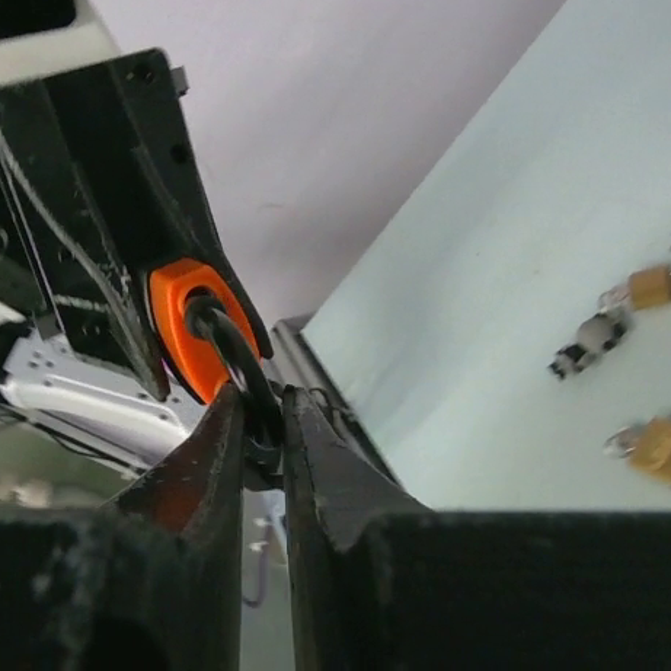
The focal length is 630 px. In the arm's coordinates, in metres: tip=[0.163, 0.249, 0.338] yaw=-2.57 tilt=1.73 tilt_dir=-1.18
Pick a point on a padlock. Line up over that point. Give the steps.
Padlock: at (664, 446)
Where the gripper would land: right of the image
Offset right in the image: about 0.022 m (measured parallel to the ground, though from here the point appears left of the landing spot)
Offset up in the image: about 0.149 m
Image right, in the arm's axes = (cos(yaw), sin(yaw)) = (cos(-2.57), sin(-2.57)) = (-0.841, -0.541)
Image up, in the arm's axes = (-sin(yaw), cos(yaw)) = (0.541, -0.841)
Move = offset right * image right + offset up * image up = 0.022 * (-0.841, -0.541) + 0.149 * (0.541, -0.841) = (0.062, -0.137) m
Goal = tip + move = (0.163, 0.249) + (0.062, -0.137) = (0.225, 0.112) m
Length of the move = sqrt(0.062^2 + (-0.137)^2) = 0.150 m
Lined up before the move (within 0.02 m)? 0.150 >= 0.02, so no
